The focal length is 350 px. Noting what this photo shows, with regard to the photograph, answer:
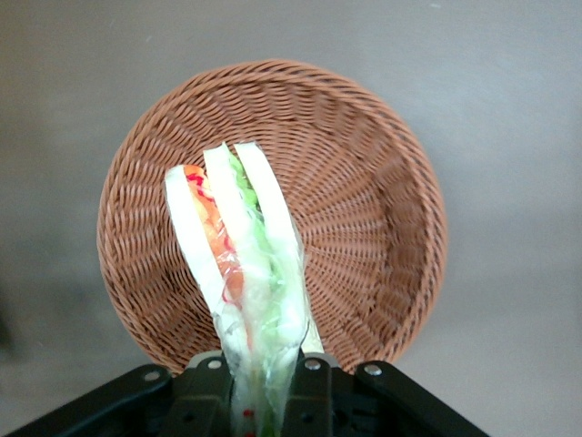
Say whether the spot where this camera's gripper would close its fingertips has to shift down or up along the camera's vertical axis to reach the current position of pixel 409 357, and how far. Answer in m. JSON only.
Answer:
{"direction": "down", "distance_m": 0.082}

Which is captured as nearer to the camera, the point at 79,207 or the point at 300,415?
the point at 300,415

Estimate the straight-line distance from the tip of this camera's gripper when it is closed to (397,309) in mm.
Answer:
174

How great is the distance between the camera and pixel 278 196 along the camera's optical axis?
0.529ft

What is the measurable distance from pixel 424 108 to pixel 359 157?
7.6 cm

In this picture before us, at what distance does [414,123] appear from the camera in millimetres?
326

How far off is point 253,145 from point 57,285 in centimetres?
31.1

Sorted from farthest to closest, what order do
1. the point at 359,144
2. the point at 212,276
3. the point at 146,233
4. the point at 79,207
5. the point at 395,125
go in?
the point at 79,207 → the point at 146,233 → the point at 359,144 → the point at 395,125 → the point at 212,276

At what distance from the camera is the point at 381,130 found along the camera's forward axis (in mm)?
275

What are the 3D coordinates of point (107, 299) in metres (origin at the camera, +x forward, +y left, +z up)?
(0.366, 0.194, -0.079)

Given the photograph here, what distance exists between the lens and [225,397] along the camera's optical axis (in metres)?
0.10

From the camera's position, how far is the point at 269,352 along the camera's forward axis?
0.416ft

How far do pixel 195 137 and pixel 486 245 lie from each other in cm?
29.2

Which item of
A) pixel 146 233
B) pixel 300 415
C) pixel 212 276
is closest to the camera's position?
pixel 300 415

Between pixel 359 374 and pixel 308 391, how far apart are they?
0.071ft

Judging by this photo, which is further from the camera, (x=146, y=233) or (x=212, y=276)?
(x=146, y=233)

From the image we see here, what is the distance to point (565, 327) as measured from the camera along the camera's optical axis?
339 millimetres

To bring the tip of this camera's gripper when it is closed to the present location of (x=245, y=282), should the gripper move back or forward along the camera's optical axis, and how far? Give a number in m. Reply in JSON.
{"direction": "back", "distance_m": 0.025}

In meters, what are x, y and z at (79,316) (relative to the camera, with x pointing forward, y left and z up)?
(0.370, 0.226, -0.098)

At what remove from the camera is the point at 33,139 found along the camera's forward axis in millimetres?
352

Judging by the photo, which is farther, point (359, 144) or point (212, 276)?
point (359, 144)

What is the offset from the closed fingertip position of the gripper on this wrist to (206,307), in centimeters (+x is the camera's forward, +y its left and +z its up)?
(18.2, 7.3, -3.0)

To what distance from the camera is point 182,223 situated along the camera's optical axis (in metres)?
0.16

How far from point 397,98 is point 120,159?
250 millimetres

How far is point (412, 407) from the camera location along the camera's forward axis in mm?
95

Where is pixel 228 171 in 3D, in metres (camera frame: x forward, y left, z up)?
(0.171, 0.031, 0.025)

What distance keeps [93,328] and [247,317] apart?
1.039 feet
